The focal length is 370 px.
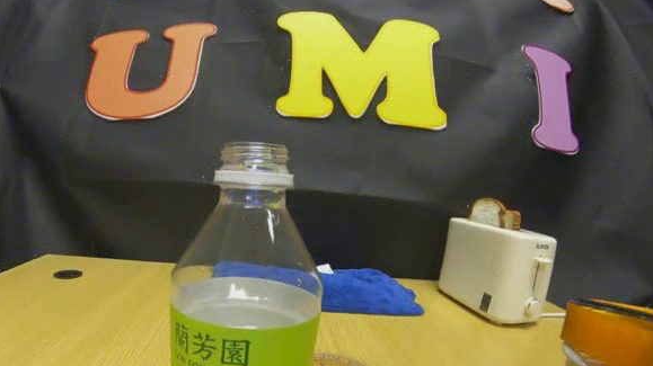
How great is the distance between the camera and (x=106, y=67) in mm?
649

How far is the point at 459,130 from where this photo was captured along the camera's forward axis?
0.705m

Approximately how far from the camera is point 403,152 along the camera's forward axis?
684mm

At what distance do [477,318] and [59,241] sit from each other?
0.842 meters

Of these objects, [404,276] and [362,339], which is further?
[404,276]

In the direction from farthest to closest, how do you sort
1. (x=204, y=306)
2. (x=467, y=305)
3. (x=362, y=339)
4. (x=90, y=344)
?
(x=467, y=305), (x=362, y=339), (x=90, y=344), (x=204, y=306)

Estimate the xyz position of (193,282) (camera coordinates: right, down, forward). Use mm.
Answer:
(-44, 37, 108)

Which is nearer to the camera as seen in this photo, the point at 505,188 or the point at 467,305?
the point at 467,305

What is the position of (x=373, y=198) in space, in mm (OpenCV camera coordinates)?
(89, 30, 668)

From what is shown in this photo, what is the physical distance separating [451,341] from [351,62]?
582 mm

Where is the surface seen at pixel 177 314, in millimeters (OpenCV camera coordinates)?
(-50, 50, 105)

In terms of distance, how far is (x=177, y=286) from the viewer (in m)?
0.110

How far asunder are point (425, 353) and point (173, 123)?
61.7 centimetres

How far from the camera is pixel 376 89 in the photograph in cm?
69.0

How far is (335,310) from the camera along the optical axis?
1.576 feet

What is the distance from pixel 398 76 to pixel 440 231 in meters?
0.358

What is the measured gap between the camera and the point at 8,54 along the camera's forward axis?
562 millimetres

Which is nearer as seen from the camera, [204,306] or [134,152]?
[204,306]

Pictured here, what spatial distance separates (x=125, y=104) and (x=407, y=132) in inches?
22.07

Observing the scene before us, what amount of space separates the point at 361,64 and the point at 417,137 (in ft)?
0.638

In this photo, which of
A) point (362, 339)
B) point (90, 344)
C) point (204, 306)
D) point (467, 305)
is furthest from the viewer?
point (467, 305)

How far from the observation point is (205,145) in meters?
0.649

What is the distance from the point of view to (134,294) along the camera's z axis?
0.433 m
